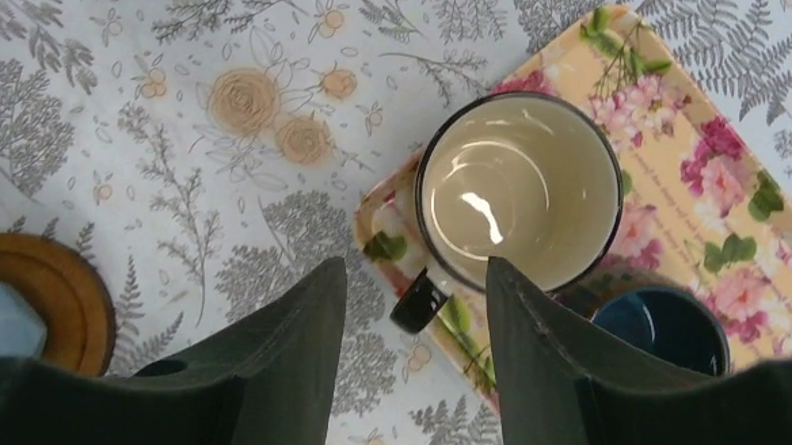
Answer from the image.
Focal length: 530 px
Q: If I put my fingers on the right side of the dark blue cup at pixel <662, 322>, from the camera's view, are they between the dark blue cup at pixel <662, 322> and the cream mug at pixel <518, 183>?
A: No
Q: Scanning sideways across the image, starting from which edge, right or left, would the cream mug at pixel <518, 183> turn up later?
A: Left
